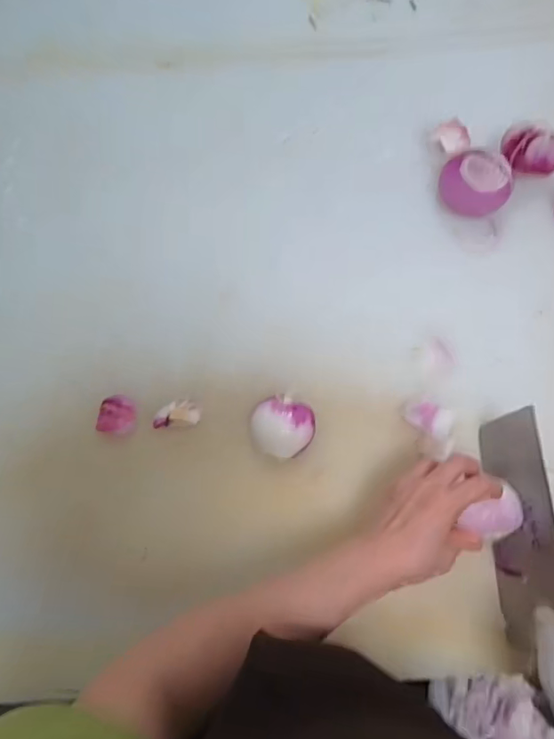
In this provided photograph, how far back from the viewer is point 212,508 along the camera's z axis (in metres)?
0.517

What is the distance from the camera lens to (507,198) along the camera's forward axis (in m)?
0.603

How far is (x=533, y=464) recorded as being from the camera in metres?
0.463

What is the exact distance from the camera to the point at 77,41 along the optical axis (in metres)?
0.700

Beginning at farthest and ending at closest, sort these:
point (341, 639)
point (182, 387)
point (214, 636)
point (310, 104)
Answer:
point (310, 104) > point (182, 387) > point (341, 639) > point (214, 636)

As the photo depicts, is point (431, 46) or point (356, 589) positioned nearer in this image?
point (356, 589)

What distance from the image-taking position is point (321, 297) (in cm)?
61.0

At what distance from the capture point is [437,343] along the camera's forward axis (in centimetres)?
57.0

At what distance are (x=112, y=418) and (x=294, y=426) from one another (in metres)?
0.194

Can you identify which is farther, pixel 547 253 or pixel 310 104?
pixel 310 104

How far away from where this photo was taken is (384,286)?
0.599 metres

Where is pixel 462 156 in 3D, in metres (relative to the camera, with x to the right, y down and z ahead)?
(0.221, -0.253, 0.600)

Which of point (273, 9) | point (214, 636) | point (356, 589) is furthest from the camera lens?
point (273, 9)

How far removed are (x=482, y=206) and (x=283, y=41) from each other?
39.7 cm

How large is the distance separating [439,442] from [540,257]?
264mm

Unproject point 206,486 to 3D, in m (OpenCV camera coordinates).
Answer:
(-0.072, 0.120, 0.524)

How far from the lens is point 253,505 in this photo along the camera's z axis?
51.7 cm

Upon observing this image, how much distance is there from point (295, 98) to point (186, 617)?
0.648 metres

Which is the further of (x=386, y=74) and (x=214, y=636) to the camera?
(x=386, y=74)

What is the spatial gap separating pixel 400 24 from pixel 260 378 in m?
0.593

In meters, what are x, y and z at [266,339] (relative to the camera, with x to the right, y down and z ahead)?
(-0.013, -0.036, 0.602)

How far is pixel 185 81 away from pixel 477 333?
51.2 centimetres

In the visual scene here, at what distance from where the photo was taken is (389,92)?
0.701 m
